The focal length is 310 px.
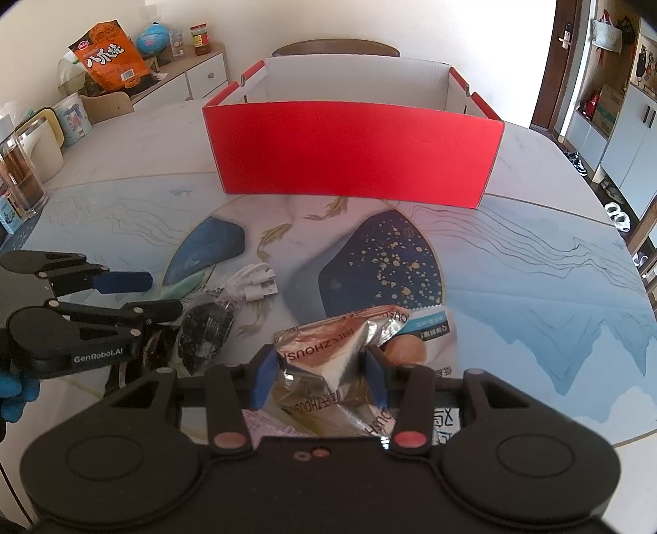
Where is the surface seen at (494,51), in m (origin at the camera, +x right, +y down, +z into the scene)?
(0.625, -0.817, 0.812)

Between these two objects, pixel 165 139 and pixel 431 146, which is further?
pixel 165 139

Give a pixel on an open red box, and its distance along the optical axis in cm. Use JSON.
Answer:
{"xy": [353, 152], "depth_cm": 26.8}

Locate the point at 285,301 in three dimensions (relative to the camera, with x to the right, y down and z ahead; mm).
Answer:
(-33, 27, 234)

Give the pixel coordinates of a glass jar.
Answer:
(20, 173)

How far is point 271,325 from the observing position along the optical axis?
222 mm

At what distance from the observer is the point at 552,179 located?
355mm

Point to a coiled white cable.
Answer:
[254, 284]

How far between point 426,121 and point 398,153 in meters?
0.04

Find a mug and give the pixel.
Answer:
(45,144)

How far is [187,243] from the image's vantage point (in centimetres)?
27.9

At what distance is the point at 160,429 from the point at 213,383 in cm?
2.6

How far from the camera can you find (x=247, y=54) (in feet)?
3.22

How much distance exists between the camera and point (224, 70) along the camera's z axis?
100.6 cm

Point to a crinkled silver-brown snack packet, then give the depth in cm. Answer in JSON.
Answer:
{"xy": [328, 366], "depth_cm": 13.3}

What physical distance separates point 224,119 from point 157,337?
7.75 inches

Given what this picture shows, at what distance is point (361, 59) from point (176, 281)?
1.224 feet

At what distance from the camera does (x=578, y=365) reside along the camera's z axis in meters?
0.18

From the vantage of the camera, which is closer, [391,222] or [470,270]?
[470,270]

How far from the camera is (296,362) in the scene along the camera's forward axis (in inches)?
5.37

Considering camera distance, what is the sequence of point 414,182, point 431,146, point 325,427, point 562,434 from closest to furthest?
point 562,434 → point 325,427 → point 431,146 → point 414,182

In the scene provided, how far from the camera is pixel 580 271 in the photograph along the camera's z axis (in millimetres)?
247
